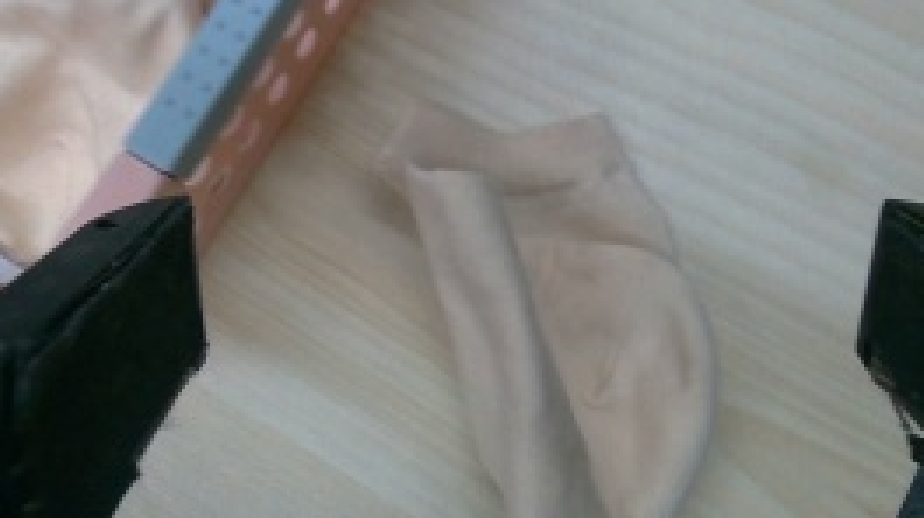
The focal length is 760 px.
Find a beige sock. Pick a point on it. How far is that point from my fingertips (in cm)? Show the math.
Where the fingertips would meet: pixel (521, 225), depth ≈ 11.2 cm
Beige sock: pixel (575, 348), depth ≈ 21.5 cm
Forward = object depth - fingertip depth = 21.5 - 11.2 = 10.3 cm
Right of the fingertips ≈ 2.4 cm
Down from the fingertips ≈ 4.1 cm
Distance = sqrt(forward^2 + right^2 + down^2) = sqrt(10.3^2 + 2.4^2 + 4.1^2) = 11.3 cm
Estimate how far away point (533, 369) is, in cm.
20.7
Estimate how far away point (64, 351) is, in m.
0.065
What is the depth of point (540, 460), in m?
0.208
